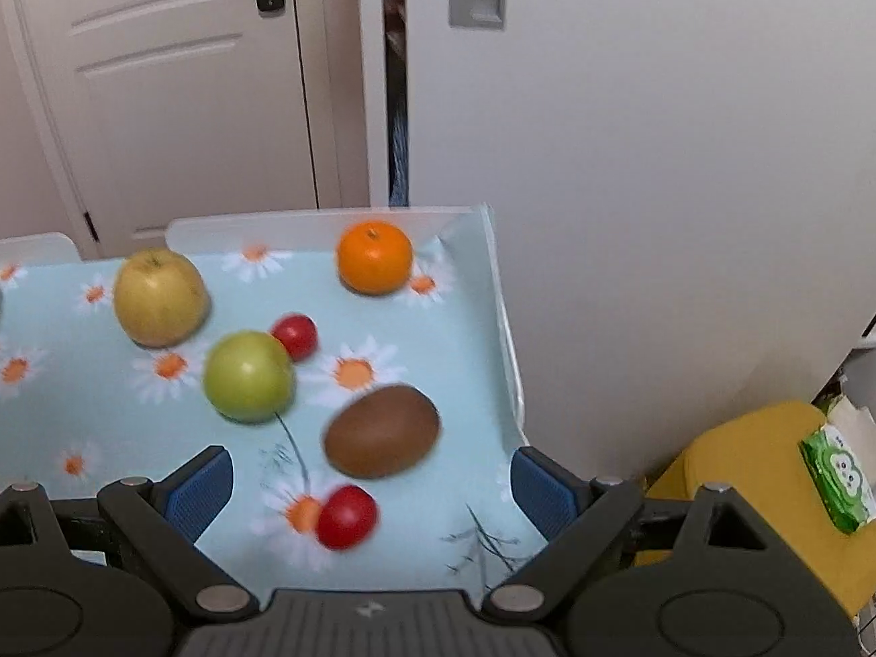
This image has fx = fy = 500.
how wide would u say the round green apple near (247, 368) is
[centimeters] Leave out the unit.

5.5

how wide the orange near (374, 256) is? [centimeters] Leave out the unit.

5.8

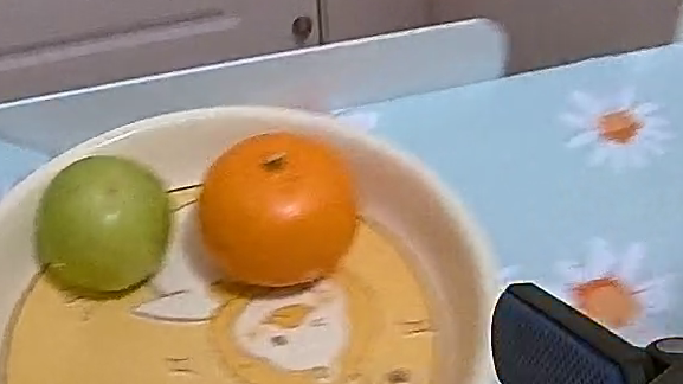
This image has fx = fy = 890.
how wide would u say the green apple near (101, 235) is
[centimeters] Leave out the unit.

5.1

how wide the small orange near (278, 213) is? [centimeters] Leave out the unit.

5.9

